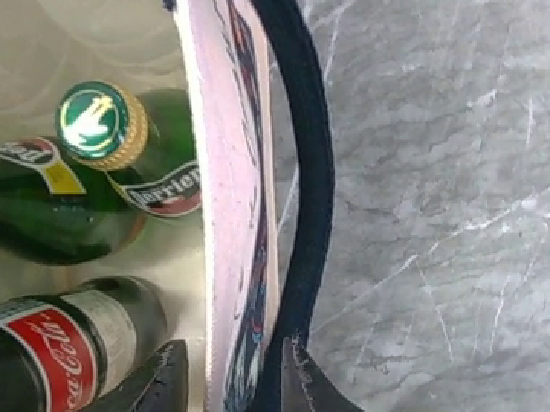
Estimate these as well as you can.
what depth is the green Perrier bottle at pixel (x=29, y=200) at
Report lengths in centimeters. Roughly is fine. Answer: 25
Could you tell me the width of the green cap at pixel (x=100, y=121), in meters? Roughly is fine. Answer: 0.03
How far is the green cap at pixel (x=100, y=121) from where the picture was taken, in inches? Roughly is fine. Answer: 7
